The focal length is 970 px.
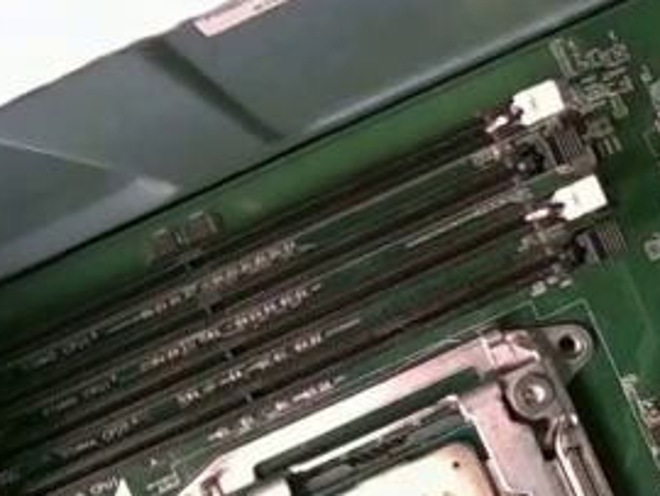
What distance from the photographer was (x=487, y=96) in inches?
8.06

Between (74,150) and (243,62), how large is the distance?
0.026 metres

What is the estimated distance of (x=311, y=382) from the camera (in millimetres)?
209

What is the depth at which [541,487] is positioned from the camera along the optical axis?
0.654 feet

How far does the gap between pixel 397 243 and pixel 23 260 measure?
0.079m

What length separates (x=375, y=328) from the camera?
0.207 metres

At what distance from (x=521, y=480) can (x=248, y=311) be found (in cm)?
6.8

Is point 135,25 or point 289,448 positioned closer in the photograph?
point 135,25

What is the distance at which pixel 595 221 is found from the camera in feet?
0.657

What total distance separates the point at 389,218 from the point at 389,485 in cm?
5.6

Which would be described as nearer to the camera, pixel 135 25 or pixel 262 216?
pixel 135 25

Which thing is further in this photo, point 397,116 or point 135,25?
point 397,116

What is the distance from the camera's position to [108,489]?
0.214m

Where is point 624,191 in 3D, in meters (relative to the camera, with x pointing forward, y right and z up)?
(0.205, 0.064, 0.012)

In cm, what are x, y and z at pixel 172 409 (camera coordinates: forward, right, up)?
(21.2, -3.4, -3.5)

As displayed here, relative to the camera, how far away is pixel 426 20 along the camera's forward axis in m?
0.153

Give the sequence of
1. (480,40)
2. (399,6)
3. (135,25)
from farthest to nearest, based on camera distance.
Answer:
(480,40), (399,6), (135,25)

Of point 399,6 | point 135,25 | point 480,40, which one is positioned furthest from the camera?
point 480,40

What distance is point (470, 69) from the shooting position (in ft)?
0.667

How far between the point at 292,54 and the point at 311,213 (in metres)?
0.075

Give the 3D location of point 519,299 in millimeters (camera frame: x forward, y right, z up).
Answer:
(206, 41, -11)

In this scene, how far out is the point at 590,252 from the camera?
0.190m
